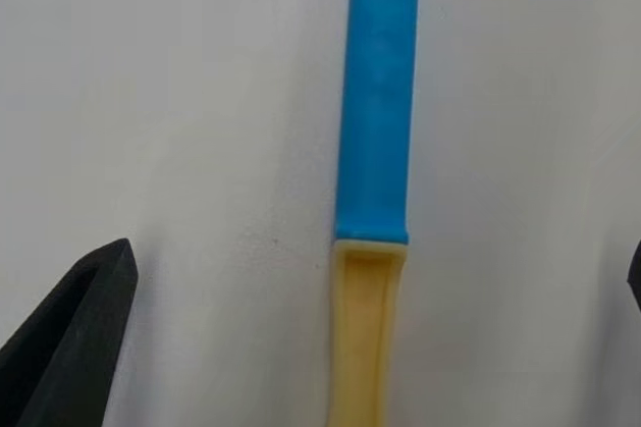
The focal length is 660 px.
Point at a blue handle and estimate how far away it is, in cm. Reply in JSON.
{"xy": [375, 95], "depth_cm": 13.4}
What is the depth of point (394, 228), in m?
0.13
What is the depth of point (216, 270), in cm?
14.2
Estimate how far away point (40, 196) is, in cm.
14.1
